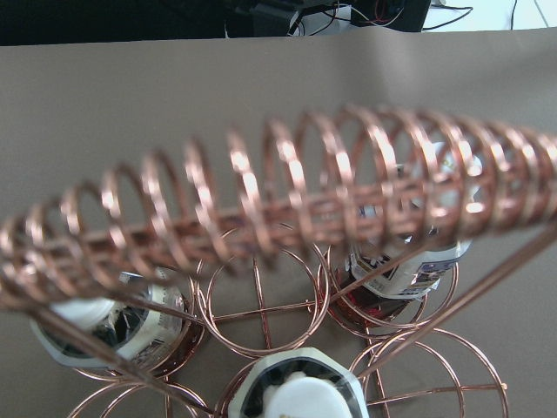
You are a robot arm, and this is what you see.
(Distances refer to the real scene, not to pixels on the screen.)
| the point at x=545, y=334 → the point at x=50, y=252 length | 0.413 meters |
| the point at x=545, y=334 depth (from camera) | 0.367 meters |
| the point at x=102, y=56 ↔ the point at x=86, y=279 distance | 0.456 meters |
| more distant of the point at x=415, y=349 / the point at x=86, y=279 | the point at x=415, y=349 |
| depth at the point at x=452, y=129 | 0.106 meters |
